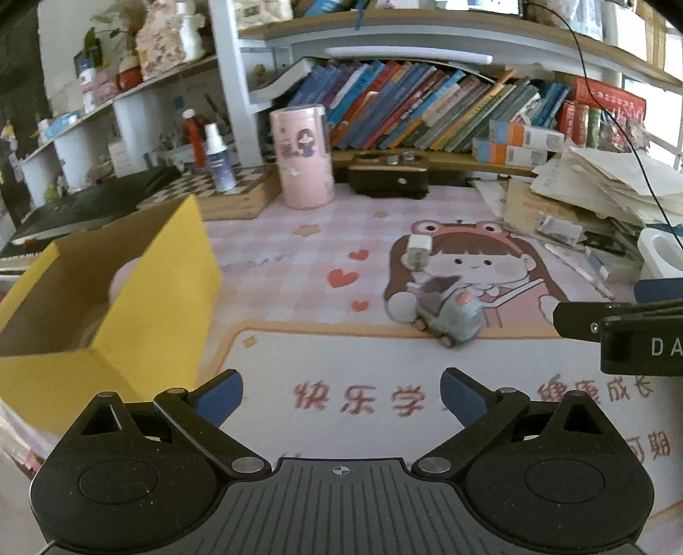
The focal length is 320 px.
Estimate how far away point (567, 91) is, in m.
0.42
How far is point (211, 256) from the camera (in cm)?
33.9
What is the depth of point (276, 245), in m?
0.42
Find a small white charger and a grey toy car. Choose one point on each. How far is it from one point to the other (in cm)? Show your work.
Small white charger: at (418, 249), depth ≈ 34.3 cm
Grey toy car: at (452, 315), depth ≈ 25.2 cm
Difference across the image ≈ 6.7 cm
Depth difference = 34.3 - 25.2 = 9.1 cm
Distance = √(difference across the image² + depth difference²) = √(6.7² + 9.1²) = 11.3 cm
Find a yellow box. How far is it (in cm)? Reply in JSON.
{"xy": [140, 315], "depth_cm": 18.9}
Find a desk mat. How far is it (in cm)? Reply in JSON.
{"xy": [341, 359], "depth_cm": 26.9}
